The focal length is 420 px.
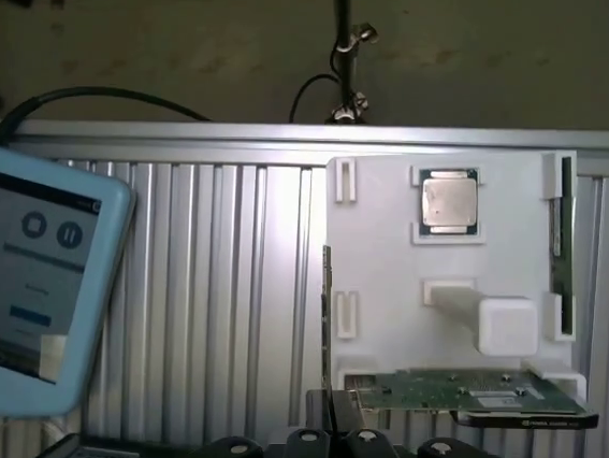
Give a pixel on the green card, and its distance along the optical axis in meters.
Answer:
[459,394], 0.304 meters

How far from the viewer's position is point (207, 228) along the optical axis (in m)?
0.379

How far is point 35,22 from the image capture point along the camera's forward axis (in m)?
1.344

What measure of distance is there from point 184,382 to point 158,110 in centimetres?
110.2

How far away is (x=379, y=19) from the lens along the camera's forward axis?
4.090ft

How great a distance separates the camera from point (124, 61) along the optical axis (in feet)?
4.318

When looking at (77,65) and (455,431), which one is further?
(77,65)

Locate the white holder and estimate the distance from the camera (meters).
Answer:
[385,273], 0.357 meters

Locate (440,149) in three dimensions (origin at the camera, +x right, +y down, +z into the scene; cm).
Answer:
(11.6, -6.7, 36.4)

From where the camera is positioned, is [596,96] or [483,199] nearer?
[483,199]

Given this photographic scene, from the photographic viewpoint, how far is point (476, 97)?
1203 mm

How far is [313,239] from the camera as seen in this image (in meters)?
0.371

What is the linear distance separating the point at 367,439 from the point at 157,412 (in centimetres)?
32.7

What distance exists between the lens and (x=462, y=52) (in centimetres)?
121.8

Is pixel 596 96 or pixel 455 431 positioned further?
pixel 596 96

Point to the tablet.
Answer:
(30, 273)

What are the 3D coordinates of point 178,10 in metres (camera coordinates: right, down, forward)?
(-0.387, -0.672, 1.310)

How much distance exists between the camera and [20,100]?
4.373 feet

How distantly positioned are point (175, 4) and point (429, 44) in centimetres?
77.6

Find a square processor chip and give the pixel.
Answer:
[450, 201]

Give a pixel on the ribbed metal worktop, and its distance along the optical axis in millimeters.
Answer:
(225, 304), 375 millimeters

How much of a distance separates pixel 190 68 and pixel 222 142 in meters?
1.035
